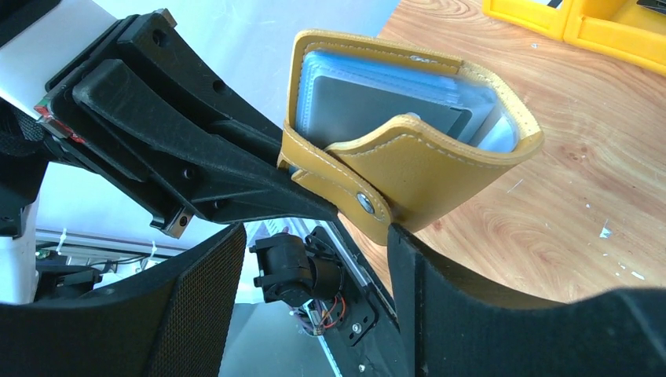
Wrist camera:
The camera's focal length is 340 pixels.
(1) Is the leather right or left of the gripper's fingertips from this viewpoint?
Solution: right
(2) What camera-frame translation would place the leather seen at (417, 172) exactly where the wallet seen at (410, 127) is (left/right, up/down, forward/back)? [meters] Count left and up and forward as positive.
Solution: 0.006, 0.012, -0.014
